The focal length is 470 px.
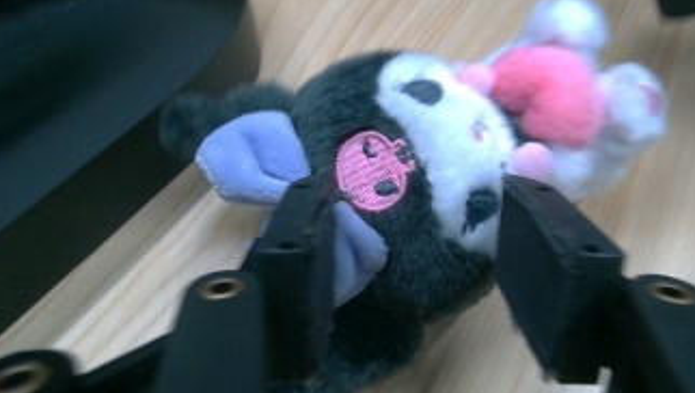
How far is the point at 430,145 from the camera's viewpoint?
0.095 metres

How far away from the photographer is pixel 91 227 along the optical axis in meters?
0.146

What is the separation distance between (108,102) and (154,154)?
0.053 meters

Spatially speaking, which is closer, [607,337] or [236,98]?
[607,337]

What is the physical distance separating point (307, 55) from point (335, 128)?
0.117 meters

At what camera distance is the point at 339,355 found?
0.101 m

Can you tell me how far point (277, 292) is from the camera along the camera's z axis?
2.76 inches

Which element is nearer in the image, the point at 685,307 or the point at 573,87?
the point at 685,307

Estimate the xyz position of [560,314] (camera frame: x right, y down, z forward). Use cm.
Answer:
(3.1, 1.7, 6.7)

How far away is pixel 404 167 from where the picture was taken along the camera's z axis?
9.4 centimetres

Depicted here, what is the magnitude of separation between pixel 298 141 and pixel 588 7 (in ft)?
0.256

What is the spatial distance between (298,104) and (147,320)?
0.257 ft

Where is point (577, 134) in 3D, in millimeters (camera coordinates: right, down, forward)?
(50, -13, 99)

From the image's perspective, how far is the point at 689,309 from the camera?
5.9cm

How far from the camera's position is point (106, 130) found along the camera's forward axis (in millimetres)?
180

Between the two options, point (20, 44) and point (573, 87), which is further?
point (20, 44)

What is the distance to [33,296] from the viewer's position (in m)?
0.139
